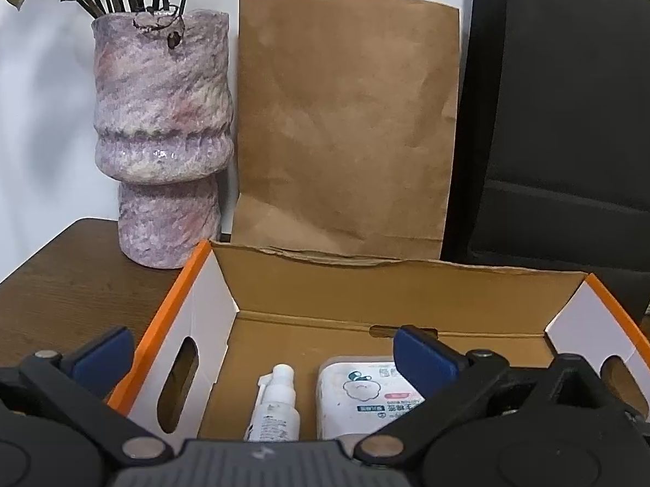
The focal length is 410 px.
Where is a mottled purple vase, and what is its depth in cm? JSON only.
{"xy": [165, 107], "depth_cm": 31.1}
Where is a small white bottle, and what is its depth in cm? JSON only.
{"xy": [274, 417], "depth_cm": 21.1}
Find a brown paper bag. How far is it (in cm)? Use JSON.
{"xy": [347, 87], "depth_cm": 33.4}
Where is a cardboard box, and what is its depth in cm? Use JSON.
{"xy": [246, 308], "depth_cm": 32.6}
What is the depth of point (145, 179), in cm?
33.3
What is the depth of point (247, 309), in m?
0.326
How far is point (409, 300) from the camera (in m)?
0.303
